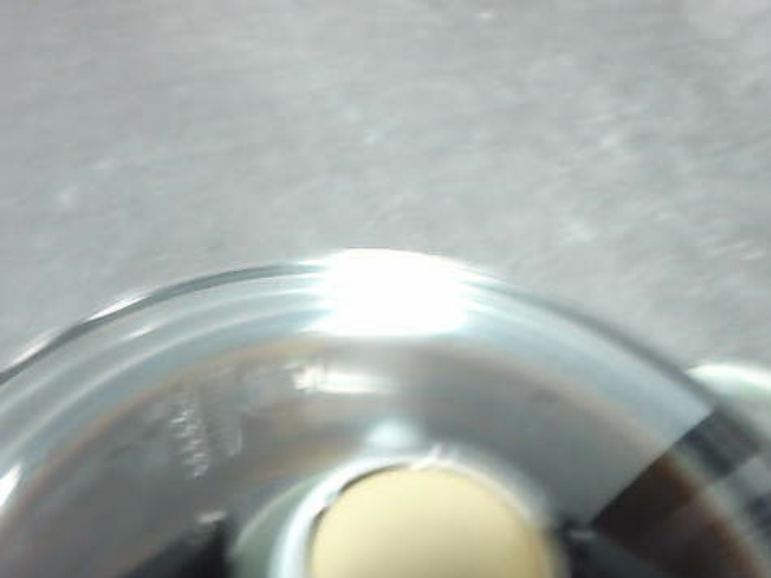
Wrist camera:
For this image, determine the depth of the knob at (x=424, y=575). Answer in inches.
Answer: From the lens, the knob at (x=424, y=575) is about 4.5 inches away.
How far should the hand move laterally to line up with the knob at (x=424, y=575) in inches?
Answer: Compared with the fingertips, the knob at (x=424, y=575) sits off to the side by 0.2 inches right.
